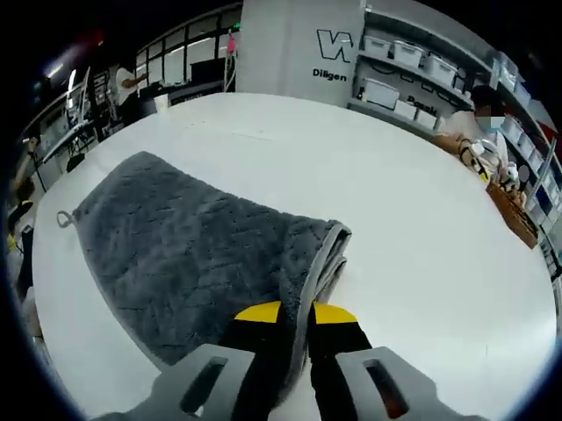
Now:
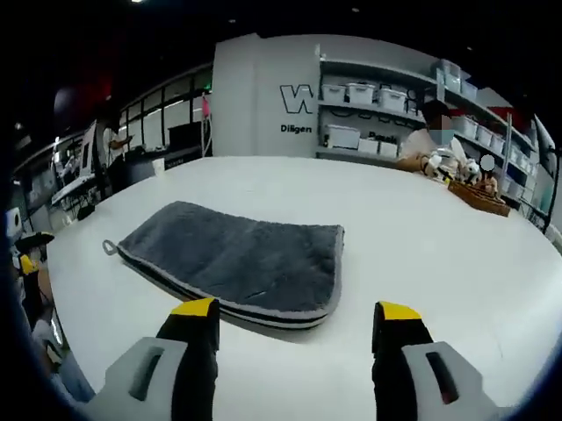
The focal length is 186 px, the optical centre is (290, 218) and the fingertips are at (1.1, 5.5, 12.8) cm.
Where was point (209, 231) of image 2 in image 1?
[154, 205]
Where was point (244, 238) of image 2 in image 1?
[195, 224]
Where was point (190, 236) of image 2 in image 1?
[131, 210]
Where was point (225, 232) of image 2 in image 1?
[171, 209]
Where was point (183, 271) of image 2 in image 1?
[107, 273]
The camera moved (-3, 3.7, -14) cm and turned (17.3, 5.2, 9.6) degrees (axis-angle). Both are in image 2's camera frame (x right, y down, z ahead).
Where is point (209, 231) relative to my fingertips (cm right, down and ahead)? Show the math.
Match in image 1: (154, 205)
Lens distortion: too large to triangulate
Depth by eye ≈ 28.2 cm
Right of the camera ≈ -13.2 cm
Down from the camera ≈ 2.2 cm
Offset = (right, down, depth) - fingertips = (-13.2, 2.2, 28.2) - (1.1, 5.5, 12.8) = (-14.3, -3.3, 15.4) cm
Between the fingers? no
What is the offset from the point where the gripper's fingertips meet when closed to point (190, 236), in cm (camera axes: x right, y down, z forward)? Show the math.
Match in image 1: (131, 210)
Lens distortion: too large to triangulate
Depth by eye ≈ 26.7 cm
Right of the camera ≈ -16.2 cm
Down from the camera ≈ 2.9 cm
Offset = (right, down, depth) - fingertips = (-16.2, 2.9, 26.7) - (1.1, 5.5, 12.8) = (-17.3, -2.6, 13.9) cm
Between the fingers? no
